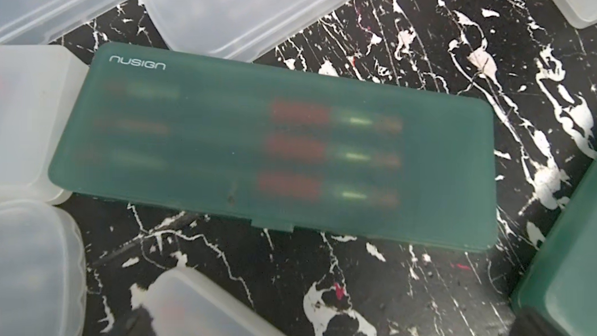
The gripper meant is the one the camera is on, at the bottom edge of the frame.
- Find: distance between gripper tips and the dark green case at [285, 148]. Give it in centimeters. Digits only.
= 9.3
